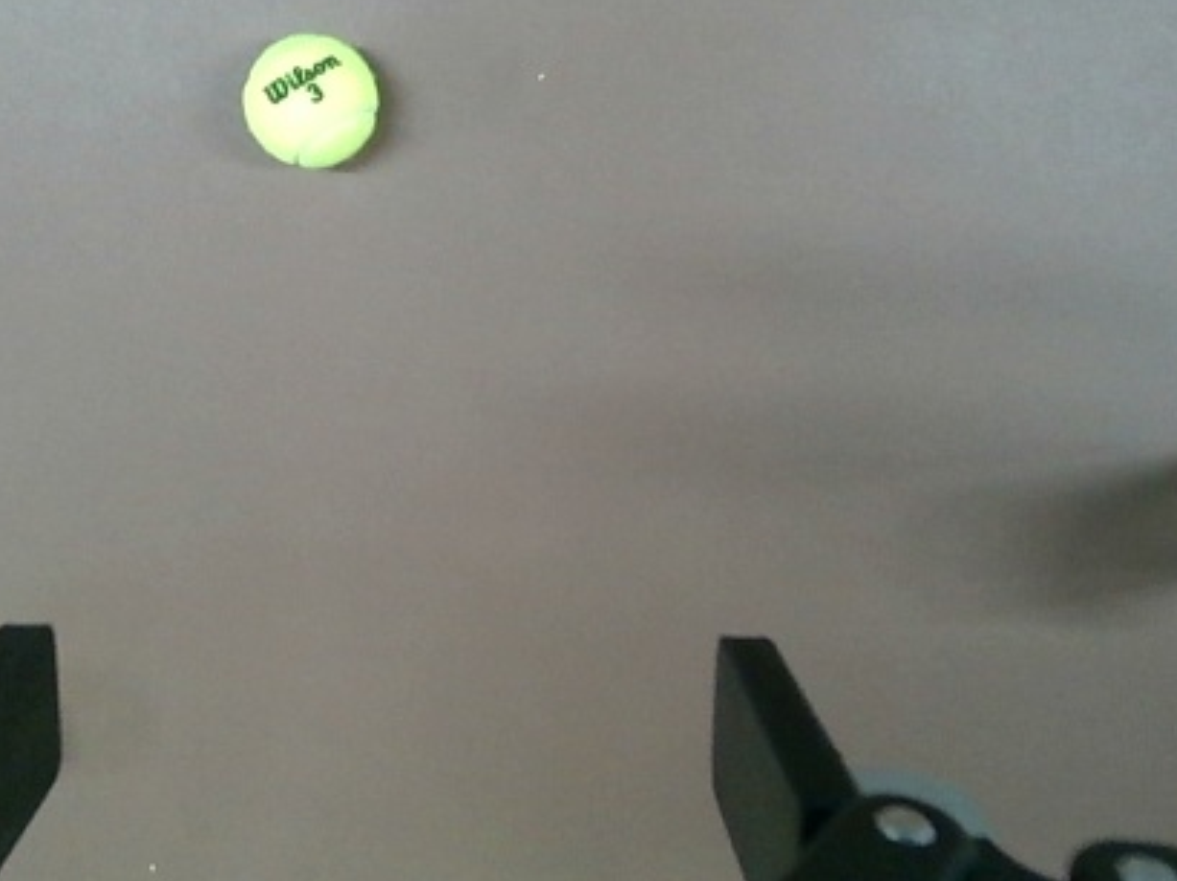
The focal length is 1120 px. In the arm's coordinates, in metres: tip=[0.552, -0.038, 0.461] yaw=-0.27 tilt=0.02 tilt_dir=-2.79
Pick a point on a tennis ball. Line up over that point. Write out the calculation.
Tennis ball: pixel (312, 90)
Going straight down, the gripper lands at: (454, 304)
Gap right in the image ≈ -0.066 m
Gap up in the image ≈ 0.116 m
Image right, in the arm's axes = (cos(yaw), sin(yaw)) = (cos(-0.27), sin(-0.27)) = (0.964, -0.267)
Image up, in the arm's axes = (-sin(yaw), cos(yaw)) = (0.267, 0.964)
Move = gap right × image right + gap up × image up = -0.066 × (0.964, -0.267) + 0.116 × (0.267, 0.964) = (-0.033, 0.129) m
New position = tip + move = (0.552, -0.038) + (-0.033, 0.129) = (0.519, 0.091) m
Distance to move = √((-0.033)² + 0.129²) = 0.133 m
Lined up before the move (within 0.02 m)? 0.133 ≥ 0.02, so no
